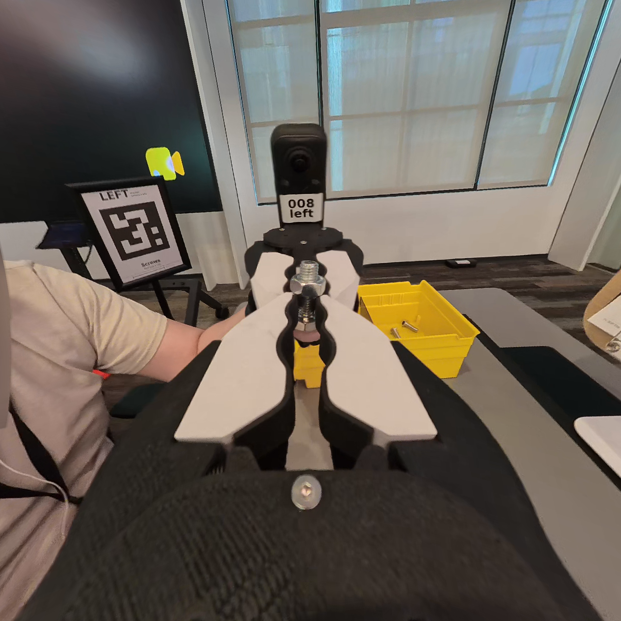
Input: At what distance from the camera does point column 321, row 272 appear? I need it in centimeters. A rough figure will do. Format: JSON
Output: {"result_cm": 19}
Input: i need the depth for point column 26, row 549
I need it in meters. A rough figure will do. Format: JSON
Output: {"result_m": 0.30}
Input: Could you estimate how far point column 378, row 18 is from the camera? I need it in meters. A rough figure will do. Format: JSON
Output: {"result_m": 2.11}
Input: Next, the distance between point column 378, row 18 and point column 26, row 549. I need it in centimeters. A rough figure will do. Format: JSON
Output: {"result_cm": 332}
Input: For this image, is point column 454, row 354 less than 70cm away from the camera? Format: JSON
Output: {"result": true}
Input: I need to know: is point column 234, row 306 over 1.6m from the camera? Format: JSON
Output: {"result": true}
